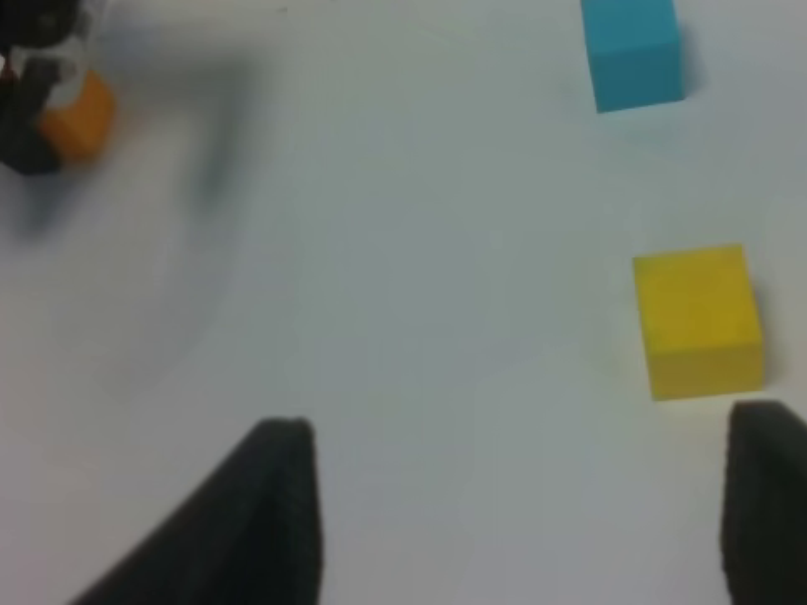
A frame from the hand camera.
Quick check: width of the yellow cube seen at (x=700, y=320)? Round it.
About 4 cm

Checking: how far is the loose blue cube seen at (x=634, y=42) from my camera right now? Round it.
About 43 cm

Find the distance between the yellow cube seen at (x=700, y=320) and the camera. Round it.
About 35 cm

